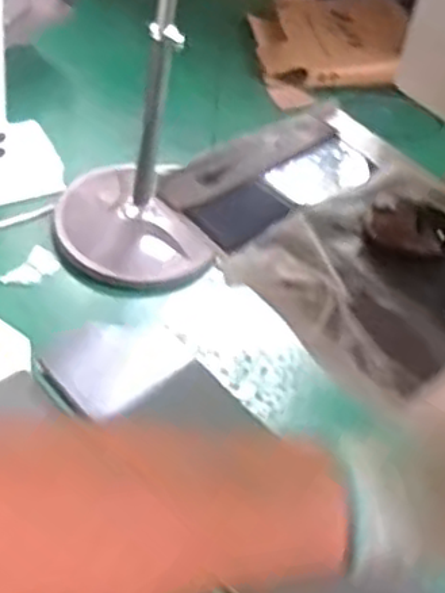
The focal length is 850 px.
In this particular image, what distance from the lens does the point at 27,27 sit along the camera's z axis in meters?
2.406

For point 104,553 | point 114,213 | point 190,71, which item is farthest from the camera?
point 190,71

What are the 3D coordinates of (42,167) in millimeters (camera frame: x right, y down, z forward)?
(-479, -344, 2200)

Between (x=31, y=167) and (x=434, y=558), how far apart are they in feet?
6.454

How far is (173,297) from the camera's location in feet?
6.699

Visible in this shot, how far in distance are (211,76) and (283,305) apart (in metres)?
1.891

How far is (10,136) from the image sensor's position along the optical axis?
2.132 meters

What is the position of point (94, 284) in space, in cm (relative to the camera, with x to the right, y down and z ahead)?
(-30.8, -2.9, 200.7)

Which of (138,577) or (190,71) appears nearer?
(138,577)

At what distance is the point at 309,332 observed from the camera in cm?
56.3

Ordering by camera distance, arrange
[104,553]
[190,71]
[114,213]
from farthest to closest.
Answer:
[190,71] → [114,213] → [104,553]

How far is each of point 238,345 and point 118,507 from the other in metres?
1.598

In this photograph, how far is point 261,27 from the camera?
8.798 feet

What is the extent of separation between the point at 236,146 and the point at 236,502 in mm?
406

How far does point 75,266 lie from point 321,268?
4.853ft

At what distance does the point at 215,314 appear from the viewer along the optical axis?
6.565 ft

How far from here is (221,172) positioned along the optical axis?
2.250 ft

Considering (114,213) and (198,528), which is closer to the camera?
(198,528)

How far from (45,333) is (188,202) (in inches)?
53.77

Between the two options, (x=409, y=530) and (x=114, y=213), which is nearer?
(x=409, y=530)

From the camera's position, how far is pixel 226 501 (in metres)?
0.374

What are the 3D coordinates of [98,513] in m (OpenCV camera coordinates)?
(-0.051, 0.087, 0.349)

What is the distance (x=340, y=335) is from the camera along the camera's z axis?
21.26 inches
